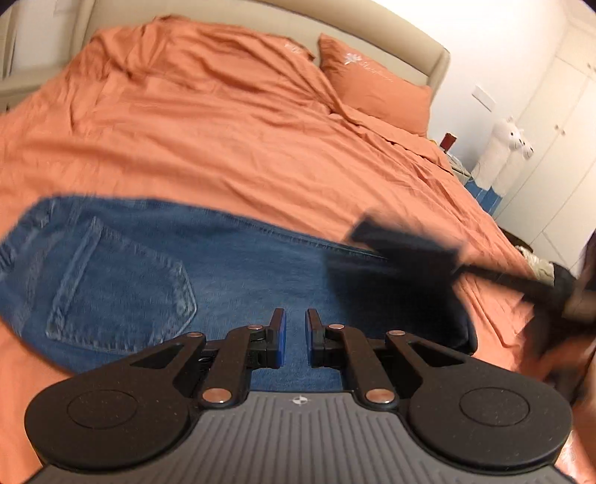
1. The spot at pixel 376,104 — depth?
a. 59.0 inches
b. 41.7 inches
b.
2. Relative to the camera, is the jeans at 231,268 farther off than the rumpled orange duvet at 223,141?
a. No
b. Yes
a.
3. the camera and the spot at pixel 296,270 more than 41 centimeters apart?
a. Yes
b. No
b.
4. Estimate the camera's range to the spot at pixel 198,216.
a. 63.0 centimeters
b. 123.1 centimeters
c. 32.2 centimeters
c.
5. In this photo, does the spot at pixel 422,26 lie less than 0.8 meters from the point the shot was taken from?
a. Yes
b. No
b.
